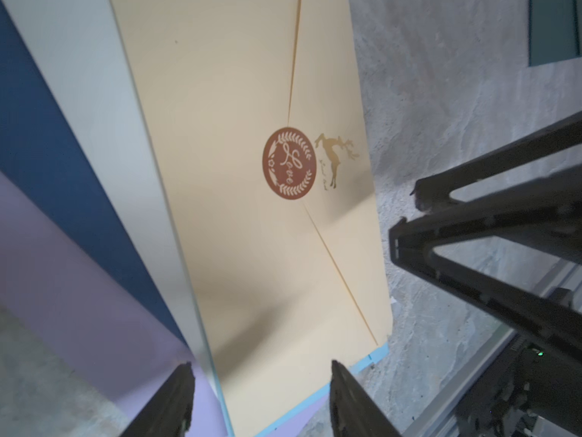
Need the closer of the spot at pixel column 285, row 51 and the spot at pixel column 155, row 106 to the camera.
the spot at pixel column 155, row 106
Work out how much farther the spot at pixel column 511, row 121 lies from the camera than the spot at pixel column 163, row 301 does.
5.4 inches
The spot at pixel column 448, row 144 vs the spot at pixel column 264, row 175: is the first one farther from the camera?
yes
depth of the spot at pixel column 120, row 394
3.7 inches
